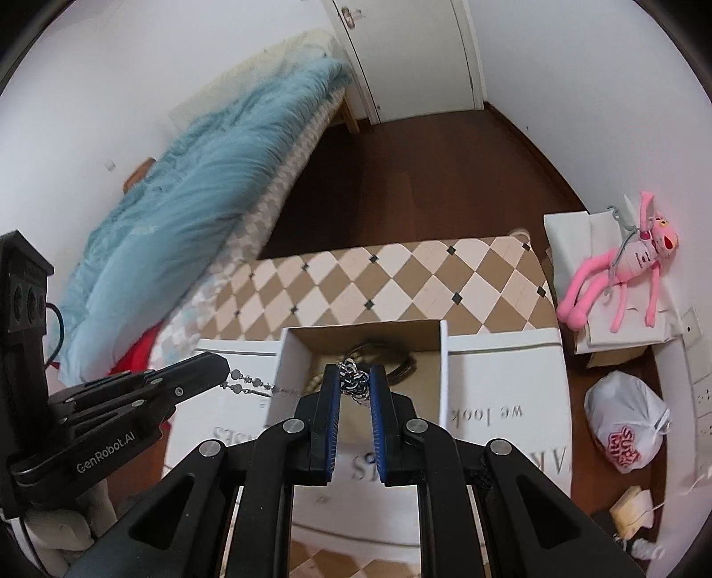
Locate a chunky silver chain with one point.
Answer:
[355,386]

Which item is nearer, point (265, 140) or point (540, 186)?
point (265, 140)

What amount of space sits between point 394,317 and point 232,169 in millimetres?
534

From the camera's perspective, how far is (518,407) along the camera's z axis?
0.797ft

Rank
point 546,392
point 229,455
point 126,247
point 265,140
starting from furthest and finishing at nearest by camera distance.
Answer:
point 265,140, point 126,247, point 546,392, point 229,455

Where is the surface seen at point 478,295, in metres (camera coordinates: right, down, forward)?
(0.163, -0.011, 0.333)

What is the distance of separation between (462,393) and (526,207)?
1046 mm

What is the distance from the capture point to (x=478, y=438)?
0.793ft

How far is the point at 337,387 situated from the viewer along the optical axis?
0.352 feet

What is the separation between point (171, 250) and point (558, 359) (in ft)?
2.13

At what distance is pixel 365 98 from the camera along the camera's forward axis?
1.66 metres

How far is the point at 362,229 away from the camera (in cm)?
115.8

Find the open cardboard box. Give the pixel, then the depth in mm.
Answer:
(363, 343), 309 mm

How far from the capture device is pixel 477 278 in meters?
0.35

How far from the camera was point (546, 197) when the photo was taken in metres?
0.94

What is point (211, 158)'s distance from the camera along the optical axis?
1.866 ft

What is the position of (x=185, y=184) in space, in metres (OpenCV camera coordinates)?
(-0.397, -0.280, 0.516)

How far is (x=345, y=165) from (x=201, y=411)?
1576mm

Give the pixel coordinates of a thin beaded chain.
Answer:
(249, 385)
